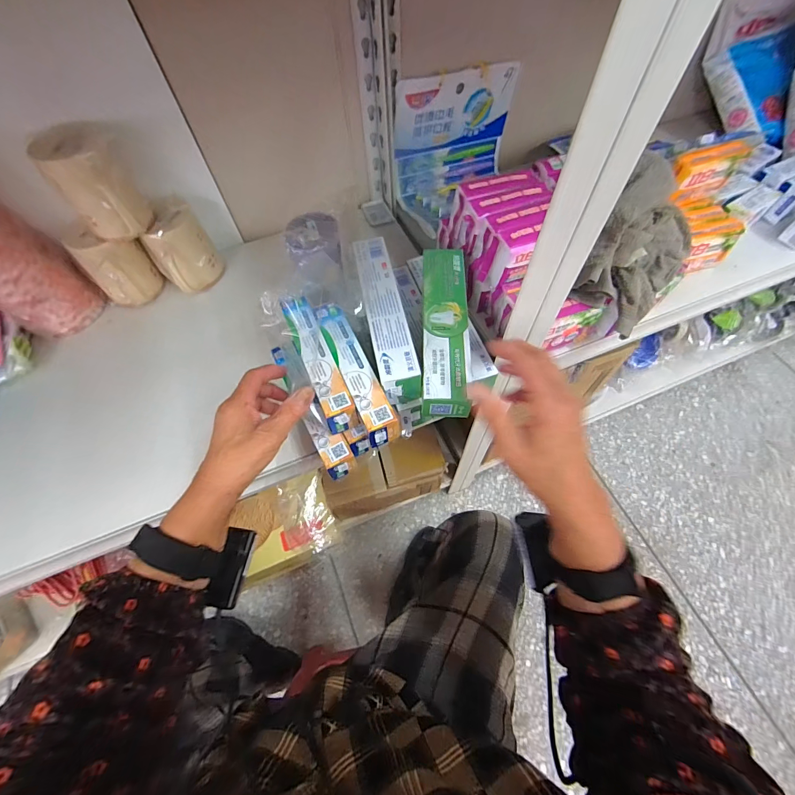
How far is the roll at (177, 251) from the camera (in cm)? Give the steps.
Edge pixels: (156, 203), (210, 287)
True span ≈ 15.7 cm
Span in pixels = √((210 - 156)² + (287 - 203)²) = 100 px
Focal length ≈ 360 px
Distance from the camera = focal length · true span / span in pixels = 360 · 15.7 / 100 = 56.5 cm
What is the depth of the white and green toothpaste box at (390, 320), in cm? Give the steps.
Edge pixels: (366, 240), (407, 402)
True span ≈ 20.9 cm
Span in pixels = √((407 - 366)² + (402 - 240)²) = 167 px
Distance from the camera = focal length · true span / span in pixels = 360 · 20.9 / 167 = 45.1 cm
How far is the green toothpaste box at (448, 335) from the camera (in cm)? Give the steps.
Edge pixels: (446, 249), (445, 418)
True span ≈ 20.3 cm
Span in pixels = √((446 - 445)² + (418 - 249)²) = 169 px
Distance from the camera = focal length · true span / span in pixels = 360 · 20.3 / 169 = 43.2 cm
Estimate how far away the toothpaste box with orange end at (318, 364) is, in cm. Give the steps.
Edge pixels: (290, 297), (347, 430)
True span ≈ 17.1 cm
Span in pixels = √((347 - 290)² + (430 - 297)²) = 145 px
Distance from the camera = focal length · true span / span in pixels = 360 · 17.1 / 145 = 42.5 cm
